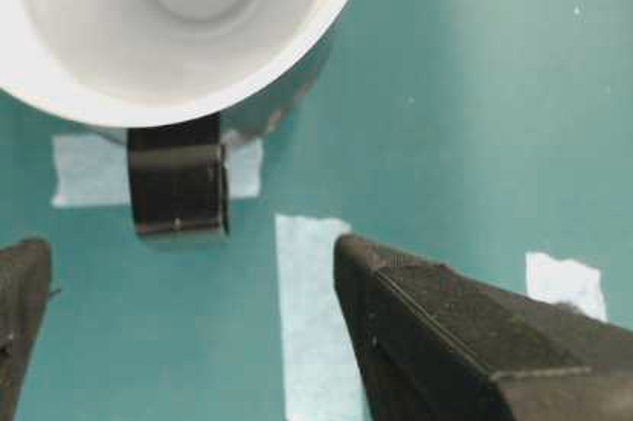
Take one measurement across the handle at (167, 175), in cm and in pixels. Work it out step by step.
Actual size ≈ 1.8 cm
Edges: (129, 178), (226, 172)
Apparent size = √((226 - 129)² + (178 - 172)²) = 97 px
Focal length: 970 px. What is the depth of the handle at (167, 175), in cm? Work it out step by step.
Distance = focal length × actual size / apparent size = 970 × 1.8 / 97 = 18.0 cm
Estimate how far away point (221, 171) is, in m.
0.178
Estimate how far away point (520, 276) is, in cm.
22.6
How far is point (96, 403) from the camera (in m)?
0.231
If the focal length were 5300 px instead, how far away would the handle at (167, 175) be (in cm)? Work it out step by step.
Distance = focal length × actual size / apparent size = 5300 × 1.8 / 97 = 98.4 cm
